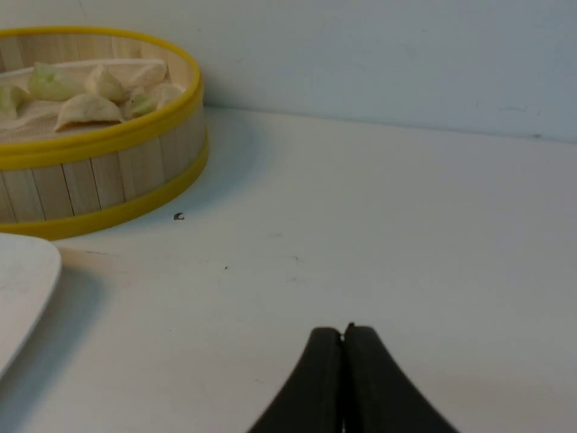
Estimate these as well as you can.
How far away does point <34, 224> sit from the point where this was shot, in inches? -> About 15.8 inches.
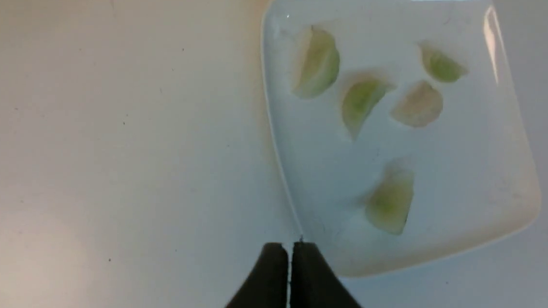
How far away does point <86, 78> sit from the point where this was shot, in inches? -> About 11.9 inches.
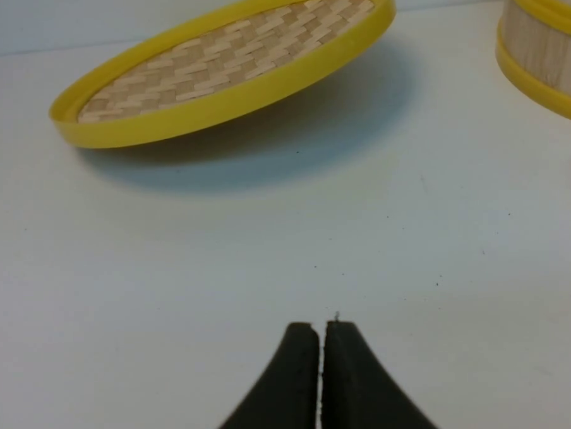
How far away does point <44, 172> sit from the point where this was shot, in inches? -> About 16.0 inches.
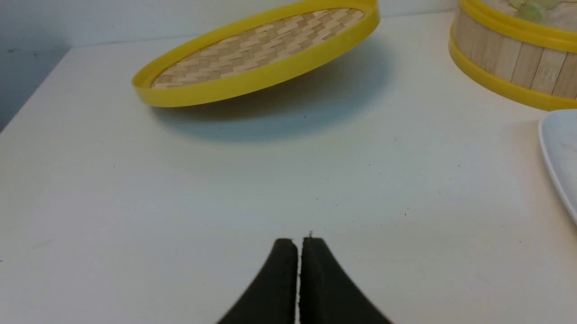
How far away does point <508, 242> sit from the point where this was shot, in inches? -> About 10.9 inches.
